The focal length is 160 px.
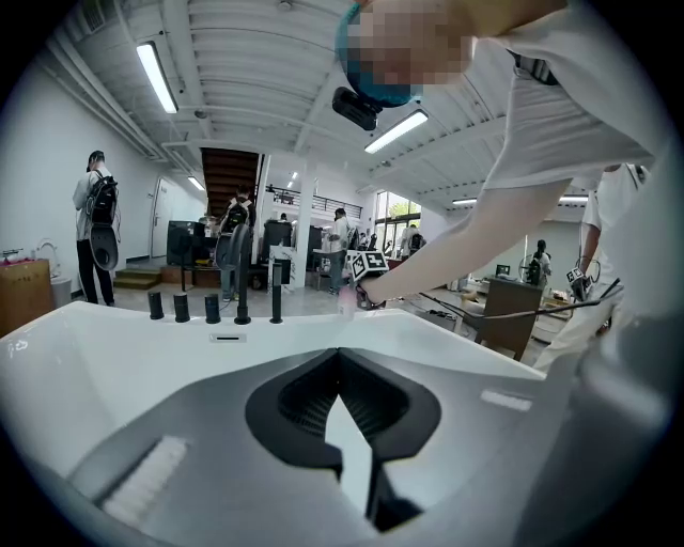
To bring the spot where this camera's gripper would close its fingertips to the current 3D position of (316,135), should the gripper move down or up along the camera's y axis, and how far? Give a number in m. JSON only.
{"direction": "up", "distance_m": 2.505}

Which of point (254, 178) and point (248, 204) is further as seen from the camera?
point (254, 178)

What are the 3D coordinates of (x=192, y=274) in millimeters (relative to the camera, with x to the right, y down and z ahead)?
(-2577, 60, 2254)

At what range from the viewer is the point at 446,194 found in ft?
12.793

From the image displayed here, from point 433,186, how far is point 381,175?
1.617 metres

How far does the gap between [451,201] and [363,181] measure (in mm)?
3039

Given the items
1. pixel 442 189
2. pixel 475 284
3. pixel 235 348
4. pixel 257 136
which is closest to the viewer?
pixel 235 348

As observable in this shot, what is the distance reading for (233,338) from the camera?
396mm

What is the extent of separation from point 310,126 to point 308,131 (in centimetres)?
18.3

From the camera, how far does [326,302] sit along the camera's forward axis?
2.522 metres

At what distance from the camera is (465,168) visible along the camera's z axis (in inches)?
98.70

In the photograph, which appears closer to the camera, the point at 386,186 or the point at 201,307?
the point at 201,307

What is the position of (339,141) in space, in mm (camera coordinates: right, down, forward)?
(-2, -2423, 2538)

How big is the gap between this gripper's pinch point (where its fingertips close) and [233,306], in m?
2.279

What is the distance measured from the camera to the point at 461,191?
11.596 ft

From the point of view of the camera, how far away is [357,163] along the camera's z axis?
130.54 inches

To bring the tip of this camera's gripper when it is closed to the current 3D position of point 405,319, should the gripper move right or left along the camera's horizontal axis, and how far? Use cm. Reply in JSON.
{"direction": "right", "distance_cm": 27.6}

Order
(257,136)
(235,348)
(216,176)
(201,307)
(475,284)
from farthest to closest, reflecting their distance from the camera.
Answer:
1. (475,284)
2. (216,176)
3. (257,136)
4. (201,307)
5. (235,348)

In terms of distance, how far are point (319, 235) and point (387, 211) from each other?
9.926 feet

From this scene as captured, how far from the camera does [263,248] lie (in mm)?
3004

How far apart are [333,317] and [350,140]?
10.267ft

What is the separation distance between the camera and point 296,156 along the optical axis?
108.38 inches

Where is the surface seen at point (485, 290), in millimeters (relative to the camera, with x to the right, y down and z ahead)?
(4866, 648, 4250)

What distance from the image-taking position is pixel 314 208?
586.6 cm

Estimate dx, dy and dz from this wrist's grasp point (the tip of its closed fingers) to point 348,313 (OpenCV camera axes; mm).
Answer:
(27, 106, 472)

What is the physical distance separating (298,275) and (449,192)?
4.577 meters

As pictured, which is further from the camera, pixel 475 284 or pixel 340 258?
pixel 475 284
